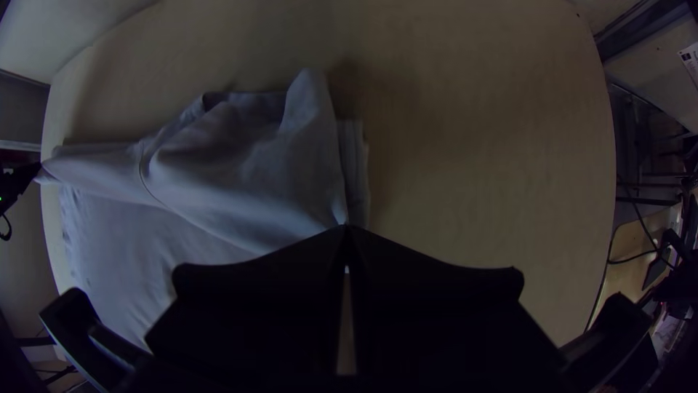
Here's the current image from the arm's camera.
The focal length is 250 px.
Input: How much distance lies between the point at (520,257) and the point at (467,227), point to point, in millimetres?
Output: Approx. 70 mm.
Input: camera to the point at (440,16) distance pls
[millimetres]
Output: Approx. 194 mm.
Input: Estimate the camera's range to the point at (502,86). [millimetres]
Output: Approx. 188 mm.
Input: Work out how far the point at (421,15) is from the camera's viewpoint. [millimetres]
Output: Approx. 195 mm.
Input: How far does the point at (358,208) lie from the point of view of this shot, in millimetres?
Output: Approx. 165 mm.
Input: What's the depth to the point at (226,111), in millimetres?
Output: Approx. 173 mm.
